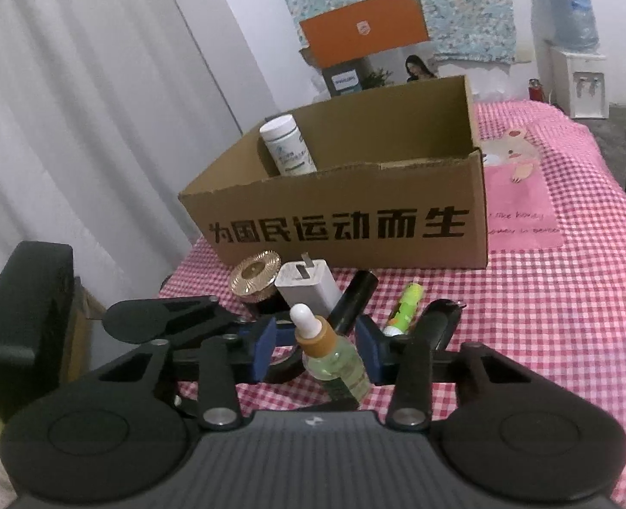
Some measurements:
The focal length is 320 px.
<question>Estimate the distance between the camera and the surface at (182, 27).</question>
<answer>About 1.25 m.</answer>
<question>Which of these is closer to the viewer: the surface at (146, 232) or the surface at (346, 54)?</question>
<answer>The surface at (346, 54).</answer>
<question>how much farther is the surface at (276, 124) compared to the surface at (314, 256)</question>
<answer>About 0.09 m.</answer>
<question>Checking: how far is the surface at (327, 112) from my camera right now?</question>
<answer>About 0.42 m.</answer>
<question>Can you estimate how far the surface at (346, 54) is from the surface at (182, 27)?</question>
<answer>About 0.94 m.</answer>
